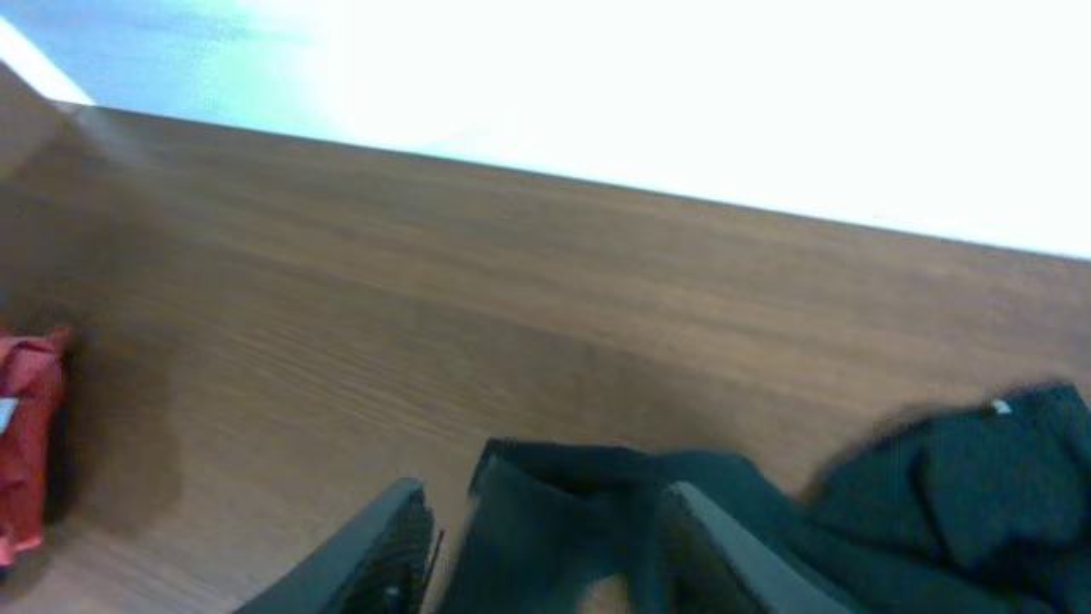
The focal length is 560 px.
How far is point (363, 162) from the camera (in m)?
0.550
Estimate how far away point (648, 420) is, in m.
0.360
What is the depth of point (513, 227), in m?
0.468
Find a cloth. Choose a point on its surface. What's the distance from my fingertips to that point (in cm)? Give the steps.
Where the fingertips would meet: pixel (539, 508), depth ≈ 9.5 cm
Cloth: pixel (31, 377), depth ≈ 42.8 cm
Ahead = object depth - fingertip depth = 42.8 - 9.5 = 33.3 cm
Right of the fingertips ≈ -39.7 cm
Down from the fingertips ≈ 2.2 cm
Distance = sqrt(ahead^2 + right^2 + down^2) = sqrt(33.3^2 + (-39.7)^2 + 2.2^2) = 51.9 cm
